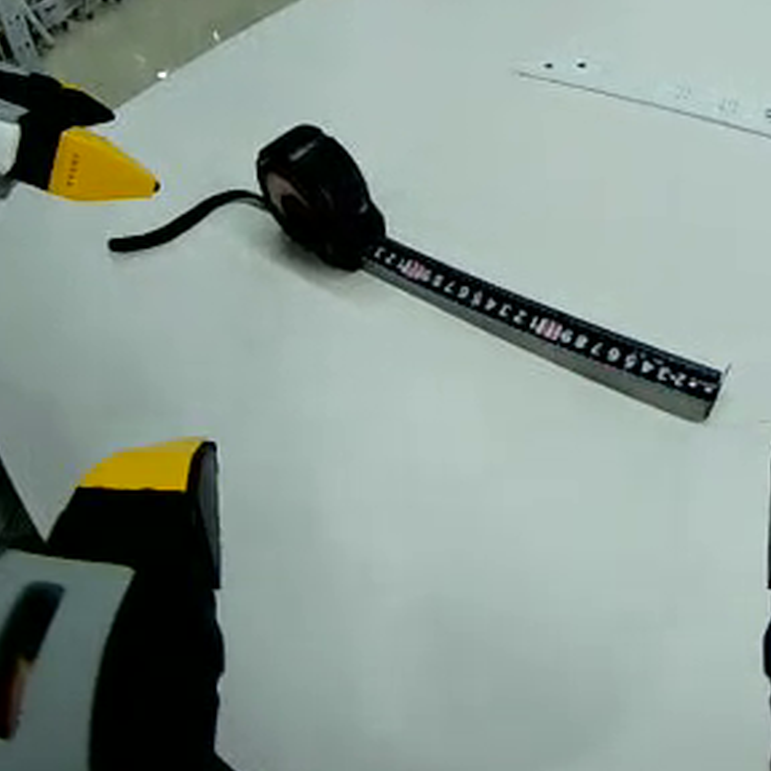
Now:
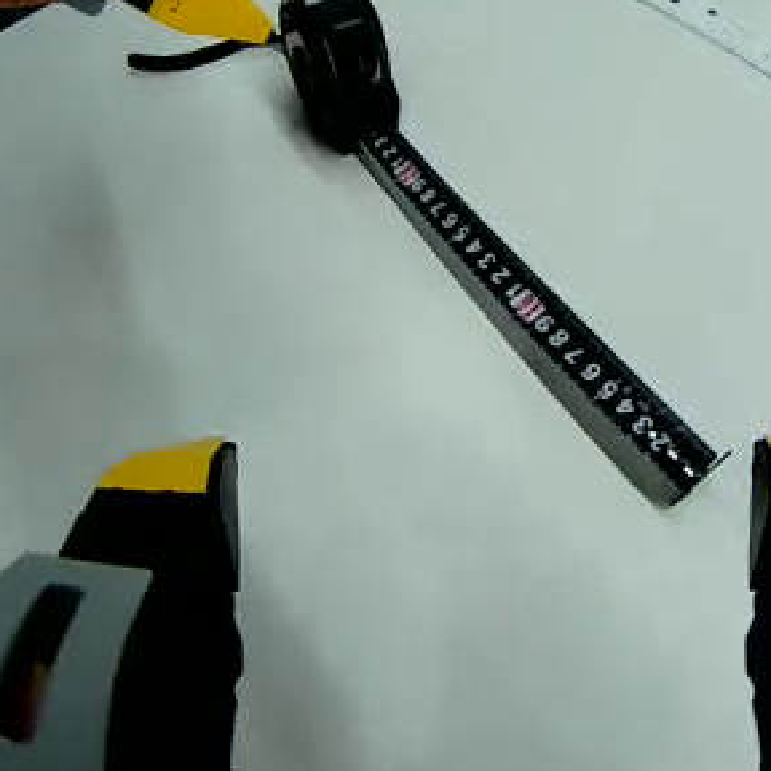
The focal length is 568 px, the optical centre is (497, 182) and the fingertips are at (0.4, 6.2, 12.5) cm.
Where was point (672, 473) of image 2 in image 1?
[700, 395]
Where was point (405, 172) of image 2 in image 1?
[411, 269]
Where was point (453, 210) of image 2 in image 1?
[462, 283]
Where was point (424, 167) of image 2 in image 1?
[424, 259]
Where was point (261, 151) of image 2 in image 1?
[280, 290]
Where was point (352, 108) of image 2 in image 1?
[349, 233]
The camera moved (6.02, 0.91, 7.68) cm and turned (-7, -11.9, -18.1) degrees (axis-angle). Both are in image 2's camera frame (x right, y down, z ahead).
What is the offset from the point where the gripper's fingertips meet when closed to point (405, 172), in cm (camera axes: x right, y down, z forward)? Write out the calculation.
Match in image 1: (411, 269)
Lens distortion: small
With the camera's turn undone = (411, 269) rotated by (7, 11.9, 18.1) degrees = (517, 187)
Shift in x = 517 - 405 = 112 px
Pixels from centre = 517 - 497 = 20 px
Depth = (focal length * move right - pixels from centre * move ahead) / shift = (568 * 6.02 - 20 * 7.68) / 112 = (3419.36 - 153.6) / 112 = 3265.76 / 112 = 29.2 cm
Right of the camera = (x - centre x) * depth / focal length = (405 - 497) * 29.2 / 568 = -4.7 cm
Down from the camera = (y - centre y) * depth / focal length = (172 - 182) * 29.2 / 568 = -0.5 cm
Offset = (right, down, depth) - fingertips = (-4.7, -0.5, 29.2) - (0.4, 6.2, 12.5) = (-5.1, -6.7, 16.7) cm
If I closed now, would that point be between the fingertips? no
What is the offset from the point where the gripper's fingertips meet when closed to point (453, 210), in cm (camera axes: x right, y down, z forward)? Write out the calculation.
Match in image 1: (462, 283)
Lens distortion: small
With the camera's turn undone = (462, 283) rotated by (7, 11.9, 18.1) degrees = (560, 217)
Shift in x = 560 - 453 = 107 px
Pixels from centre = 560 - 497 = 63 px
Depth = (focal length * move right - pixels from centre * move ahead) / shift = (568 * 6.02 - 63 * 7.68) / 107 = (3419.36 - 483.84) / 107 = 2935.52 / 107 = 27.4 cm
Right of the camera = (x - centre x) * depth / focal length = (453 - 497) * 27.4 / 568 = -2.1 cm
Down from the camera = (y - centre y) * depth / focal length = (210 - 182) * 27.4 / 568 = 1.4 cm
Offset = (right, down, depth) - fingertips = (-2.1, 1.4, 27.4) - (0.4, 6.2, 12.5) = (-2.5, -4.8, 14.9) cm
If I closed now, would that point be between the fingertips? no
